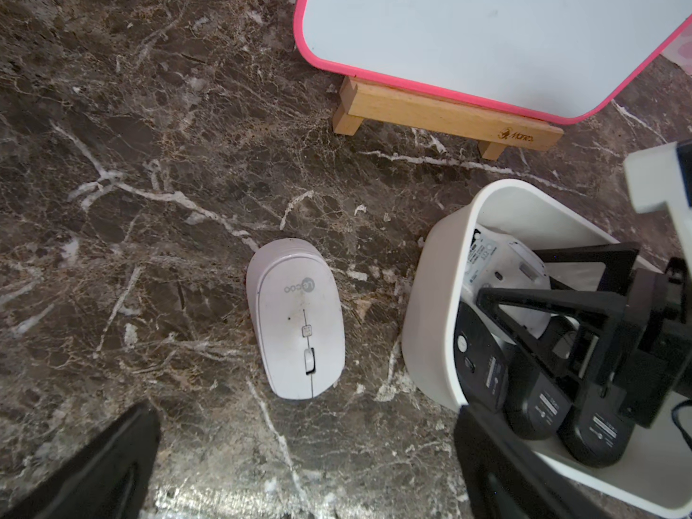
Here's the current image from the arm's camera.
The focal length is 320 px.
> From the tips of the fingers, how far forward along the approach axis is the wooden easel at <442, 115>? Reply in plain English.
For the fingertips to be even with the wooden easel at <442, 115>, the arm must advance 17.9 cm.
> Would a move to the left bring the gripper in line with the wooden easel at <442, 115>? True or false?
false
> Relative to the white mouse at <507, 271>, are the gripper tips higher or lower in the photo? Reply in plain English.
The gripper tips are lower in the photo.
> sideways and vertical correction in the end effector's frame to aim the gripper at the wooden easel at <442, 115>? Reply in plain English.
Aligning the claw with the wooden easel at <442, 115> in the end effector's frame takes 9.8 cm to the right and 6.0 cm up.
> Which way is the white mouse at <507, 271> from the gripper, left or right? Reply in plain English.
Relative to my fingers, the white mouse at <507, 271> is on my right.
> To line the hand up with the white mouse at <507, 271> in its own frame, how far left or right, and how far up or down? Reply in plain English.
To line the gripper up with the white mouse at <507, 271> in its own frame, it should move 15.7 cm to the right and 4.4 cm down.
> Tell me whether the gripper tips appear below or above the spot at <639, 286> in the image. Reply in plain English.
The gripper tips appear below the spot at <639, 286> in the image.
